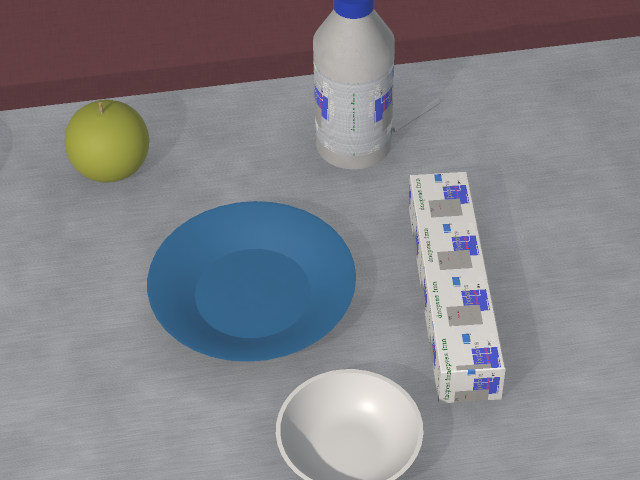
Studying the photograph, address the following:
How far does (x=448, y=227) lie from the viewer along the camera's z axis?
1011mm

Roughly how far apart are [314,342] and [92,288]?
0.582 feet

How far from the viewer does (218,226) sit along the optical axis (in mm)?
1045

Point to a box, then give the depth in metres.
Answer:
(455,289), 0.973 metres

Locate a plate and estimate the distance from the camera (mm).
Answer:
(251, 281), 1023 mm

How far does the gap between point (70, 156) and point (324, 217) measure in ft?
0.65

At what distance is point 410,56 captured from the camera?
8.035 ft

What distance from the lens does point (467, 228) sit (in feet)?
3.31

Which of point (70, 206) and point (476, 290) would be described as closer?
point (476, 290)

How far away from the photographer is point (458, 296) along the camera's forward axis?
38.12 inches

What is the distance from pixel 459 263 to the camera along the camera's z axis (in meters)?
0.99

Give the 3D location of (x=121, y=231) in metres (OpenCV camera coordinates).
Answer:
(-0.150, -0.006, 1.063)

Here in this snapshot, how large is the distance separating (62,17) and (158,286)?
163.2cm

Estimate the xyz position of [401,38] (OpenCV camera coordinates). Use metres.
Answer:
(0.144, -0.355, 2.481)

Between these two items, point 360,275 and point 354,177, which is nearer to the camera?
point 360,275

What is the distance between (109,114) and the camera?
1062mm

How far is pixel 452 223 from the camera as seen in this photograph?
1013mm

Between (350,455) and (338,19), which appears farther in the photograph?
(338,19)

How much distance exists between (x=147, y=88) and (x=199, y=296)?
4.723 ft
